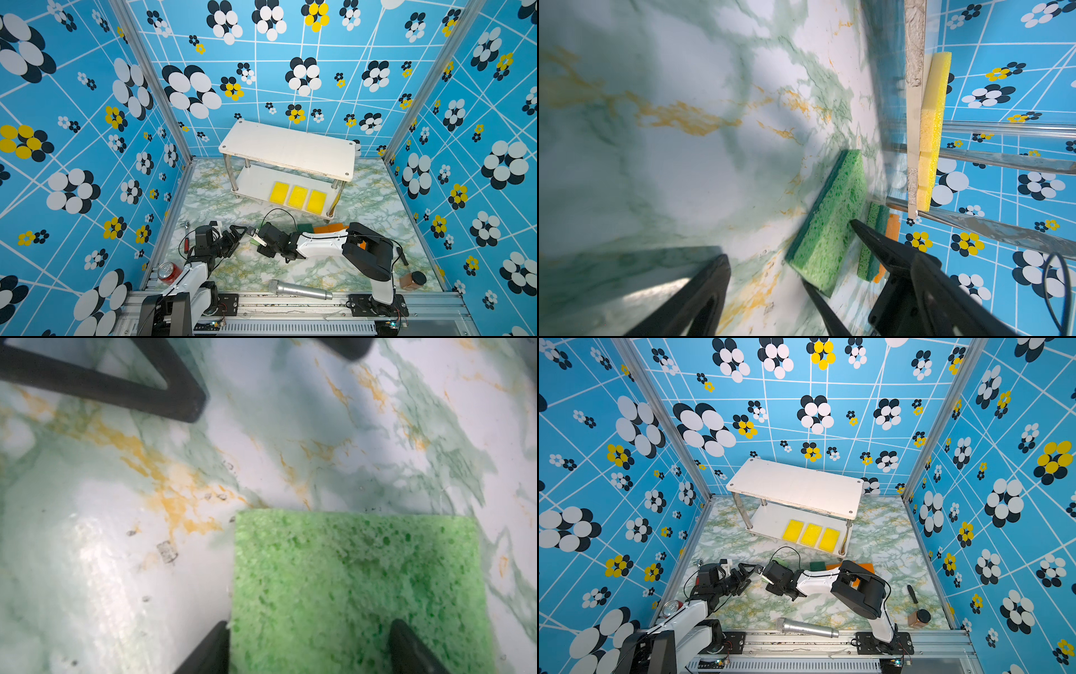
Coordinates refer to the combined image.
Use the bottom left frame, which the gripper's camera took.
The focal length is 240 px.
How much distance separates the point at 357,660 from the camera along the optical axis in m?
0.086

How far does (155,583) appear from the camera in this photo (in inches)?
4.24

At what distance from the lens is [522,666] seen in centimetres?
11.4

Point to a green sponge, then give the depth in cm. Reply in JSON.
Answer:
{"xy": [356, 577], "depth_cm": 9.0}

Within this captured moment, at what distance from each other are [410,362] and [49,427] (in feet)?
0.622

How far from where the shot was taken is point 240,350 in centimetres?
12.8

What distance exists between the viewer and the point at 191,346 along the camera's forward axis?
12.6 cm

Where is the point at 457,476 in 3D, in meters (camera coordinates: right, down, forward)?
(0.116, -0.017, 0.129)

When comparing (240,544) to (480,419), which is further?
(480,419)

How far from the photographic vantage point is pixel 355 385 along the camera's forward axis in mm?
132

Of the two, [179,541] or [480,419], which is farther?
[480,419]

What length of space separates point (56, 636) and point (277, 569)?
0.269 feet

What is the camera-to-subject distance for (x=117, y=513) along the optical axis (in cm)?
11.1

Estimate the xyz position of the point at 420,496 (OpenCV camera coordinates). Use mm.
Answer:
(87, -5, 125)

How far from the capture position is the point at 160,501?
4.44 inches

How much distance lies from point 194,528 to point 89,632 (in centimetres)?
4.9

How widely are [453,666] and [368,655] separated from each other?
0.034 m
